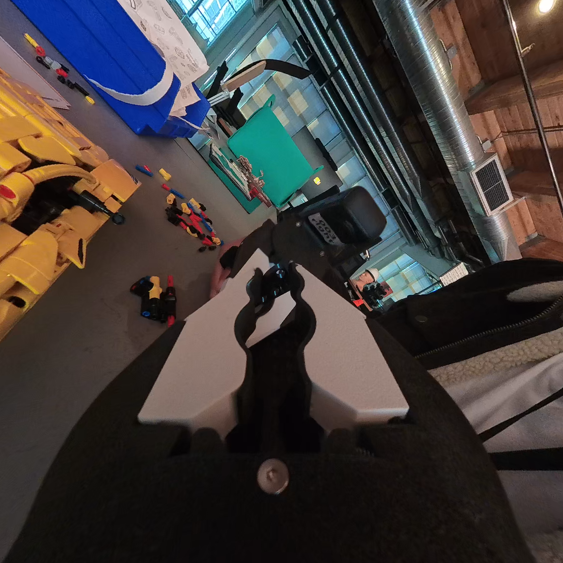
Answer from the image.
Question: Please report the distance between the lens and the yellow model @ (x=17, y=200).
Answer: 95 mm or so.

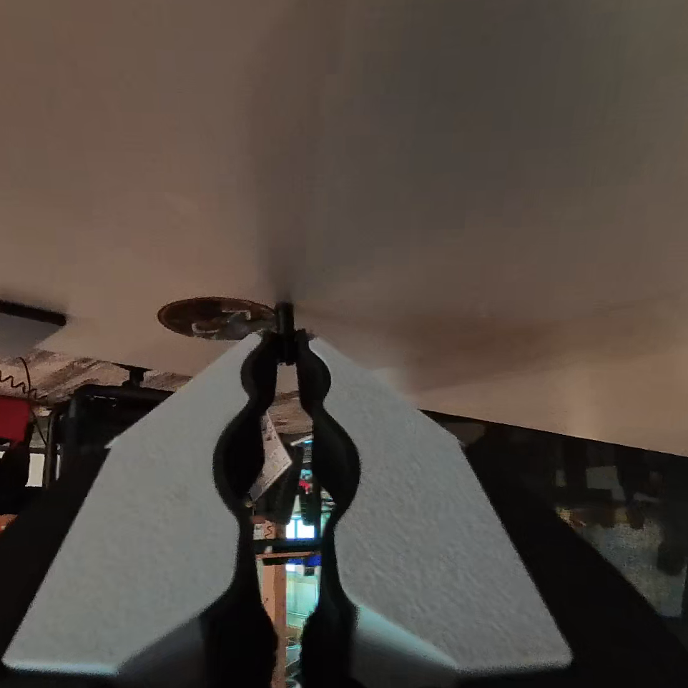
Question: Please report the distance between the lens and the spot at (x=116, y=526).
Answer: 76 mm or so.

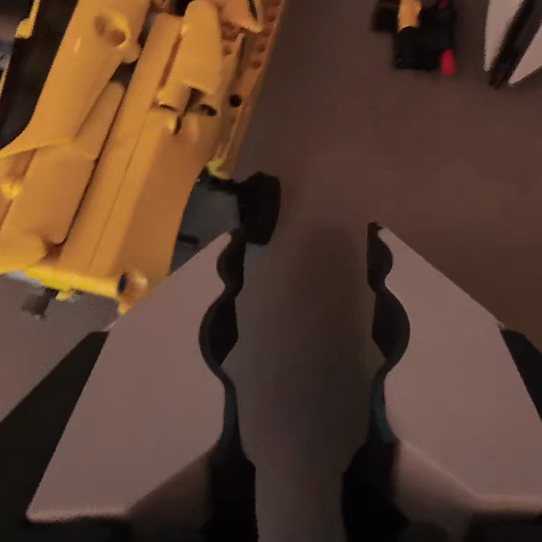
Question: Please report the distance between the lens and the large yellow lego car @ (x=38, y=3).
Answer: 129 mm or so.

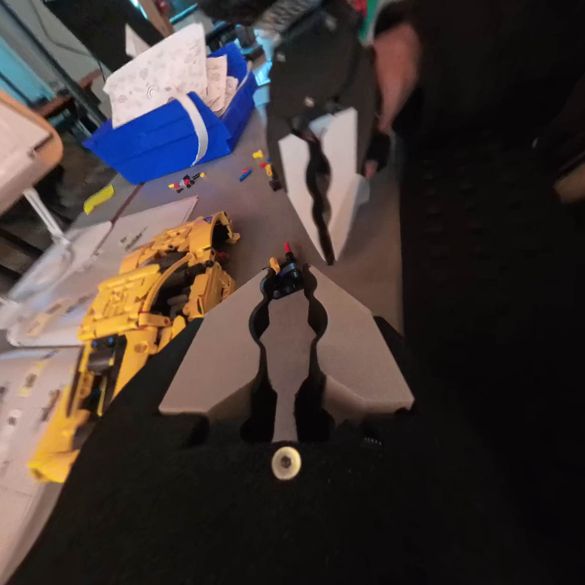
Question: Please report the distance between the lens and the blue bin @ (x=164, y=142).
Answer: 437 mm or so.

